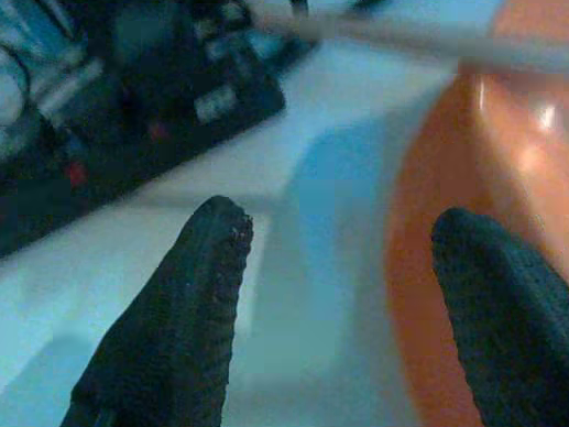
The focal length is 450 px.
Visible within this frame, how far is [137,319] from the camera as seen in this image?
69 mm

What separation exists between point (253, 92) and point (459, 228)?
190 millimetres

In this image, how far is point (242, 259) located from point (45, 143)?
23.1 cm

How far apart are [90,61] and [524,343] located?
42.2cm

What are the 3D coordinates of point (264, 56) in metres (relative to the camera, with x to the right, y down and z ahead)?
(-0.013, -0.106, 0.301)

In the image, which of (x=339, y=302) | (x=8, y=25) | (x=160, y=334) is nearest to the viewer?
(x=160, y=334)

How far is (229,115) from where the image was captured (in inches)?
10.32

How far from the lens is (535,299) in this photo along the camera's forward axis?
66 mm

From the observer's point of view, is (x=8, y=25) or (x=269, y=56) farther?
(x=8, y=25)

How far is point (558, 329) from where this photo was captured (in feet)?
0.20

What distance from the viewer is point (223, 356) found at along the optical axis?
8.1 cm

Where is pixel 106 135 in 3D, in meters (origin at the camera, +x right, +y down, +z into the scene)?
(-0.105, -0.046, 0.266)

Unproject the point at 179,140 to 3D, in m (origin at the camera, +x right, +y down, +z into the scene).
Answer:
(-0.062, -0.043, 0.267)

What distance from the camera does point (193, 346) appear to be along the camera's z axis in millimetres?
65

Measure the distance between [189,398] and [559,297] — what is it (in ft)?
0.19

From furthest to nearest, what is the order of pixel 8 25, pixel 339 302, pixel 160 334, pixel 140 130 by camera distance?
pixel 8 25, pixel 140 130, pixel 339 302, pixel 160 334

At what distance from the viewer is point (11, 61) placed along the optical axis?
0.42 m

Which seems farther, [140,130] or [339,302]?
[140,130]

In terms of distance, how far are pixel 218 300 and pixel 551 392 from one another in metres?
0.05

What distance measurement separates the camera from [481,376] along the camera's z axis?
0.08 meters

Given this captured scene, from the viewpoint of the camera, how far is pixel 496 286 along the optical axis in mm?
73

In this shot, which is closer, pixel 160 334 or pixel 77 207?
pixel 160 334
